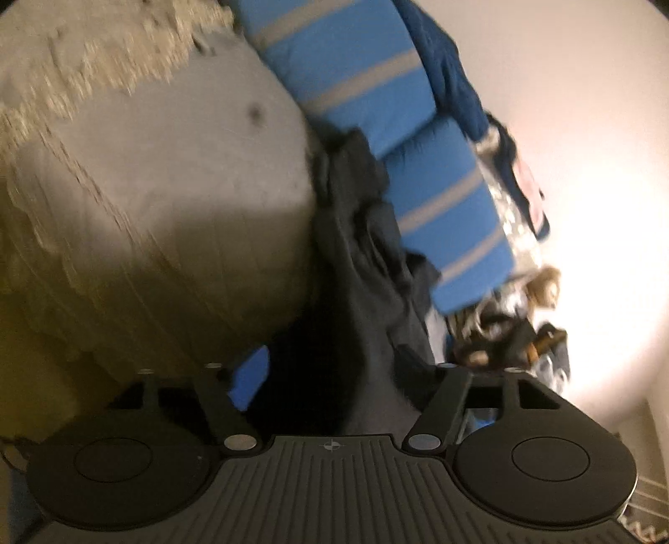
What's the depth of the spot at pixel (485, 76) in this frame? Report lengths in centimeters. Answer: Somewhere near 78.6 cm.
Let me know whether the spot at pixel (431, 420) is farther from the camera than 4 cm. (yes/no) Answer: yes
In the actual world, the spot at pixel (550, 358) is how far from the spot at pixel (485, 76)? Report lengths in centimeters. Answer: Around 114.1 cm.
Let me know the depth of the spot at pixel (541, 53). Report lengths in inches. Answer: Depth: 26.4 in.
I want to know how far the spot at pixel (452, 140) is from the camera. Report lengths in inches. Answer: Maybe 26.8 in.
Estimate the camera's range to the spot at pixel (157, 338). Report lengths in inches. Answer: Roughly 8.0 in.
